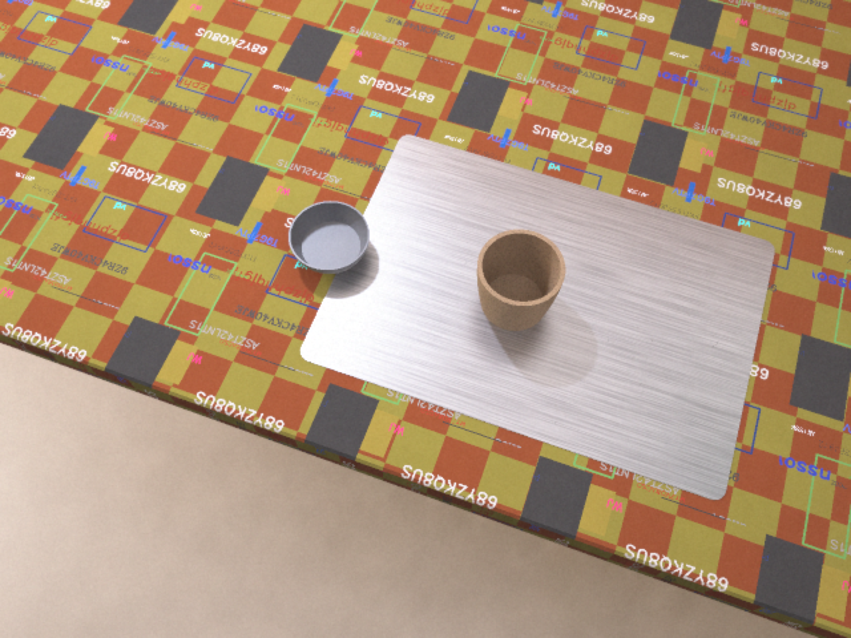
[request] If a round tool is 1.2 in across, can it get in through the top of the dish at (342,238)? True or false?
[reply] true
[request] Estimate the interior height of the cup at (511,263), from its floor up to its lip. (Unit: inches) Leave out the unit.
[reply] 1.9
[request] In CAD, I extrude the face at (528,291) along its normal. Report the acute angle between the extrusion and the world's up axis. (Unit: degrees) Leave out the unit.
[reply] 0
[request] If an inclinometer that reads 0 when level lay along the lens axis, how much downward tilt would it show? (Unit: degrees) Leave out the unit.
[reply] 64
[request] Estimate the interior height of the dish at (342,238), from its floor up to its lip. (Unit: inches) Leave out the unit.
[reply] 0.6
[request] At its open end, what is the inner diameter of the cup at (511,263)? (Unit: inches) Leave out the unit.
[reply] 2.1
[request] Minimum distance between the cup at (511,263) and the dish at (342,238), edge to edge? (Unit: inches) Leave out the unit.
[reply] 3.3
